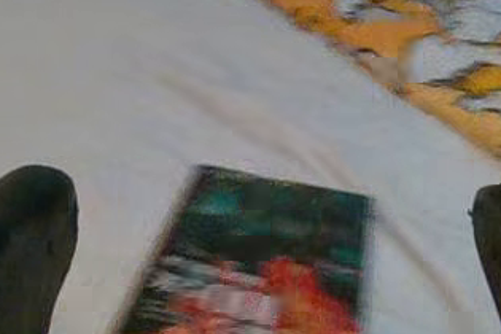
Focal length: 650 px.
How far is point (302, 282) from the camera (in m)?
0.419
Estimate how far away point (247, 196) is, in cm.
49.9
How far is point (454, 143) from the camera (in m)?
0.591
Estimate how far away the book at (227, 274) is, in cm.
42.2
